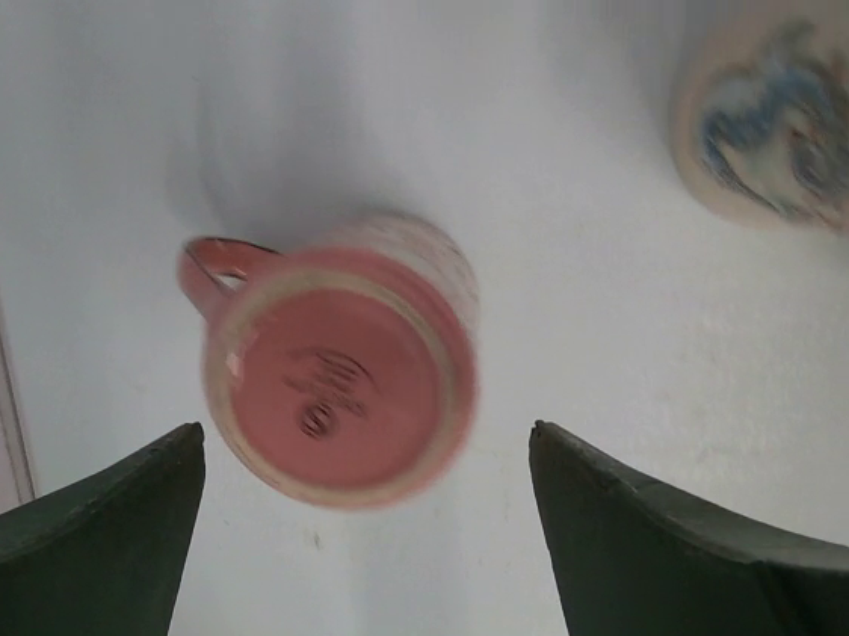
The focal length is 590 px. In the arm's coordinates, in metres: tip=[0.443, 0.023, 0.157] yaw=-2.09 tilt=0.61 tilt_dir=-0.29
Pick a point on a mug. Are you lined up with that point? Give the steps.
Mug: at (340, 361)
Spot straight below the gripper: (380, 405)
Error right in the image ~ -0.011 m
Error up in the image ~ 0.013 m
Image right, in the arm's axes = (cos(yaw), sin(yaw)) = (cos(-2.09), sin(-2.09)) = (-0.496, -0.868)
Image up, in the arm's axes = (-sin(yaw), cos(yaw)) = (0.868, -0.496)
Move = error right * image right + error up * image up = -0.011 * (-0.496, -0.868) + 0.013 * (0.868, -0.496) = (0.017, 0.003) m
Target = tip + move = (0.443, 0.023) + (0.017, 0.003) = (0.460, 0.026) m
Distance to move = sqrt(0.017**2 + 0.003**2) = 0.017 m
Lined up (within 0.02 m)? 0.017 < 0.02, so yes
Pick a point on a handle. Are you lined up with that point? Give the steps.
Handle: at (209, 260)
Spot straight below the gripper: (380, 405)
Error right in the image ~ -0.080 m
Error up in the image ~ 0.034 m
Image right, in the arm's axes = (cos(yaw), sin(yaw)) = (cos(-2.09), sin(-2.09)) = (-0.496, -0.868)
Image up, in the arm's axes = (-sin(yaw), cos(yaw)) = (0.868, -0.496)
Move = error right * image right + error up * image up = -0.080 * (-0.496, -0.868) + 0.034 * (0.868, -0.496) = (0.069, 0.053) m
Target = tip + move = (0.443, 0.023) + (0.069, 0.053) = (0.512, 0.076) m
Distance to move = sqrt(0.069**2 + 0.053**2) = 0.087 m
Lined up (within 0.02 m)? 0.087 >= 0.02, so no
